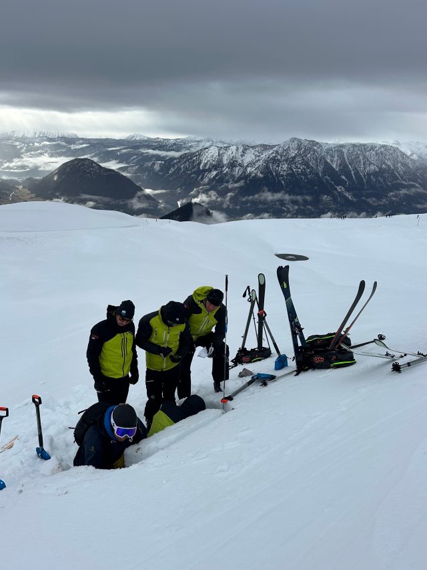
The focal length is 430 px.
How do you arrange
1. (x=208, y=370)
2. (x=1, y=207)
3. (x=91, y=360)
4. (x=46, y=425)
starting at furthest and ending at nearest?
(x=1, y=207) → (x=208, y=370) → (x=46, y=425) → (x=91, y=360)

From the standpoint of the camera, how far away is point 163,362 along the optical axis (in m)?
6.96

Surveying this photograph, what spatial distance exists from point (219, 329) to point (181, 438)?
7.14 ft

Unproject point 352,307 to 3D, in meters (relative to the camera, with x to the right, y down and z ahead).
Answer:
(2.55, 0.41, 8.01)

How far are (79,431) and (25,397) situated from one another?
4.48 metres

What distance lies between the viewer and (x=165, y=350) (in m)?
6.76

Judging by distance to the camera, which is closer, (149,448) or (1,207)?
(149,448)

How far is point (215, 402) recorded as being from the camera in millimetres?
7697

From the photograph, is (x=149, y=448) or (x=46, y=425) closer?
(x=149, y=448)

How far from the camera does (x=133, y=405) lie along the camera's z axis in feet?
27.7

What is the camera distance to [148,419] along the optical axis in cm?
723

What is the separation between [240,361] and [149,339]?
3248 mm

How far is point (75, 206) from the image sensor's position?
5436cm

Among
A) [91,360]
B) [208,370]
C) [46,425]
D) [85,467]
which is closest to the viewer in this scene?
[85,467]

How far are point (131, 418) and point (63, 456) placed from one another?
2122 mm

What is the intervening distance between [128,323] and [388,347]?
197 inches

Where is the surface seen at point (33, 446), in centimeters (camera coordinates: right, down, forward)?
(-294, 263, 684)

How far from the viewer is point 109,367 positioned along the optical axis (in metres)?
6.51

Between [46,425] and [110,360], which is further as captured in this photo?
[46,425]

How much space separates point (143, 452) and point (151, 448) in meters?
0.13

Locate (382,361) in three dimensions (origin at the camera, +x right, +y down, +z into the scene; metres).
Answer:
(2.93, 1.33, 7.54)

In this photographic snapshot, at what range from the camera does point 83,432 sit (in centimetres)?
591

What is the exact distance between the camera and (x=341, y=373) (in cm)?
737
